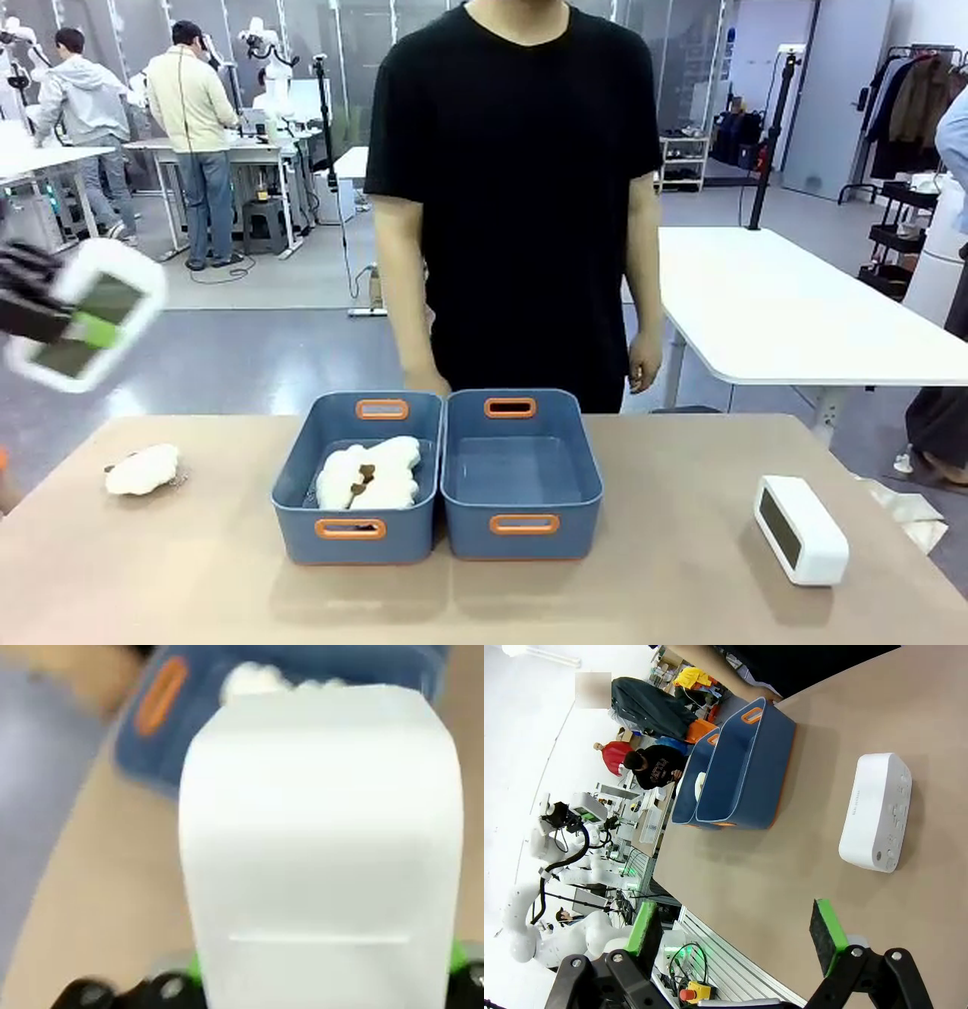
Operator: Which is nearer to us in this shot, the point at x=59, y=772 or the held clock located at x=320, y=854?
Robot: held clock located at x=320, y=854
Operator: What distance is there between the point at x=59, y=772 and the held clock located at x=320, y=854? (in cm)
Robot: 184.1
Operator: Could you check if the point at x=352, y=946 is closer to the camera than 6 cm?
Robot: No
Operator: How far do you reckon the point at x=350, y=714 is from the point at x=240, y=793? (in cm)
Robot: 2.6
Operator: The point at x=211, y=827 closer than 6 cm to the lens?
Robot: No
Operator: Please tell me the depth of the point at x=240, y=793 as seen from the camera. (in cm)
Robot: 8.4
